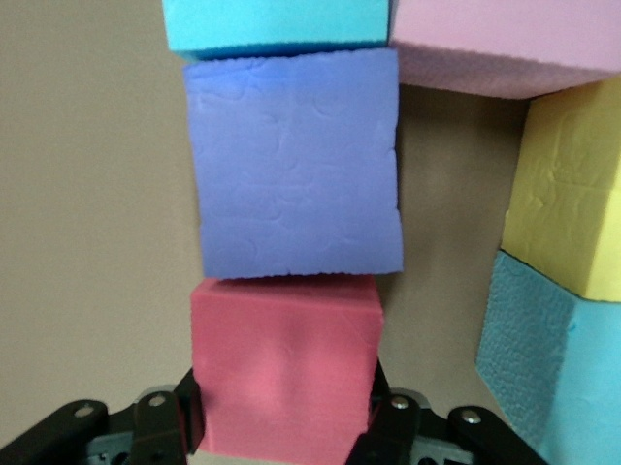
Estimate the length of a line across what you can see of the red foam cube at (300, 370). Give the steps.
True size: about 5.9 cm
Opposite edges: (193, 370), (375, 370)
Size in the image = 375 - 193 = 182 px
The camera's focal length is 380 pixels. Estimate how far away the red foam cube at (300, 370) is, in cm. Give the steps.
Depth = focal length * true size / size in the image = 380 * 5.9 / 182 = 12.3 cm
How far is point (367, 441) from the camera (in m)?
0.089
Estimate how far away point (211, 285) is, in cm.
12.1
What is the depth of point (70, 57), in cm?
15.8
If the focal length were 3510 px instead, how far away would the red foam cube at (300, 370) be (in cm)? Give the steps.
Depth = focal length * true size / size in the image = 3510 * 5.9 / 182 = 113.8 cm
